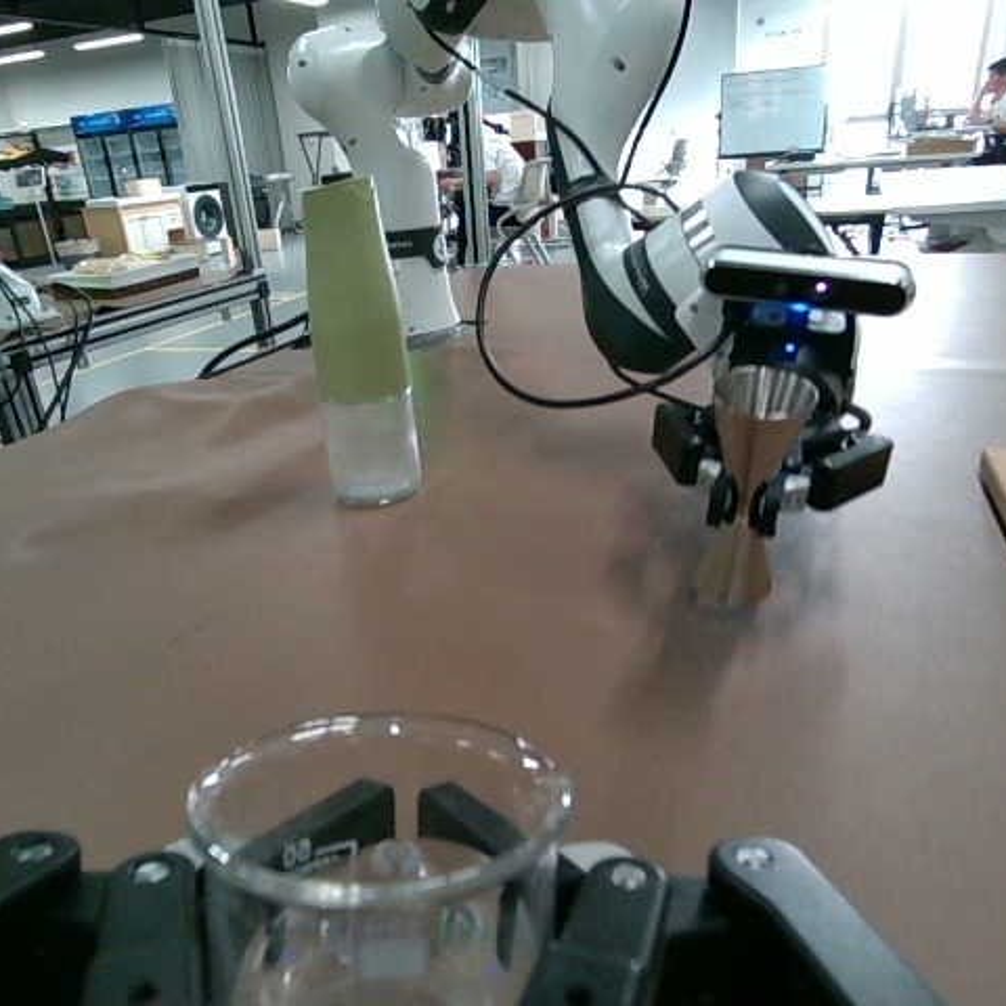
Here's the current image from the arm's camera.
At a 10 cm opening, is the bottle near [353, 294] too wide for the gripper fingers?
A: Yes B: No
B
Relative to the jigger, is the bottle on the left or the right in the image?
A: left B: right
A
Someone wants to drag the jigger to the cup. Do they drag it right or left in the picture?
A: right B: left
B
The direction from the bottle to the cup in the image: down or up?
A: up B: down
B
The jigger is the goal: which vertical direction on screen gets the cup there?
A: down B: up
B
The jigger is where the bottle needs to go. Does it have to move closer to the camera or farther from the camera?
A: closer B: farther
A
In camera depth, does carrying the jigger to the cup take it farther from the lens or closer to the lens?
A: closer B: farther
A
